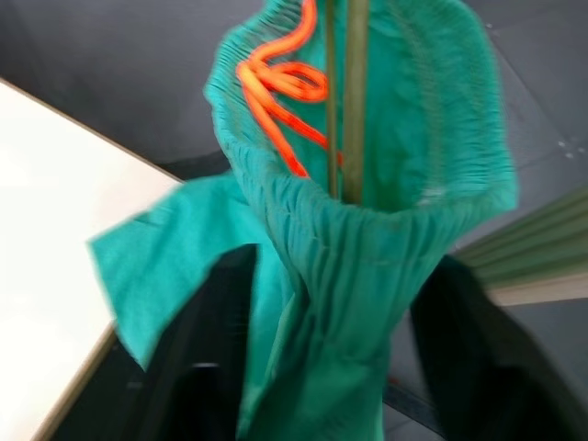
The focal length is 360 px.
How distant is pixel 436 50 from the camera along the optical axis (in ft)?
0.351

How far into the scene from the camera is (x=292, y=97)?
0.128 m

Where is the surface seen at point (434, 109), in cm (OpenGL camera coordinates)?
(4.3, 3.3, -10.8)

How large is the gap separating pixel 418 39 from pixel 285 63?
45mm

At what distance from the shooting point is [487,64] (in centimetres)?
9.9

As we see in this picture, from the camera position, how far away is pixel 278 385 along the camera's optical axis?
0.083 metres

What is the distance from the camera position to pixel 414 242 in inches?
2.54

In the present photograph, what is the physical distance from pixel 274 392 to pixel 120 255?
0.182 m

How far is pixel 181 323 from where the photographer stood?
2.74 inches

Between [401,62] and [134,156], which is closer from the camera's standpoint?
[401,62]

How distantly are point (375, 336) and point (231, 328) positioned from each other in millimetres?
29

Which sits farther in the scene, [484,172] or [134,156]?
[134,156]

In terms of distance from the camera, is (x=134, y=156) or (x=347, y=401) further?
(x=134, y=156)

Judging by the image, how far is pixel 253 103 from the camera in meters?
0.120

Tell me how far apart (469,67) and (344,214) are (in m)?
0.070

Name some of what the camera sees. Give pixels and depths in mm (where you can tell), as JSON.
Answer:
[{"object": "orange drawstring", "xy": [280, 87], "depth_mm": 124}, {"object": "thin olive wire hanger", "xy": [355, 92]}]

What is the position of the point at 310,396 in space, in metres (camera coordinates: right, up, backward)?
(0.004, -0.038, -0.078)

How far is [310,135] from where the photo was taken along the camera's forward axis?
5.01 inches
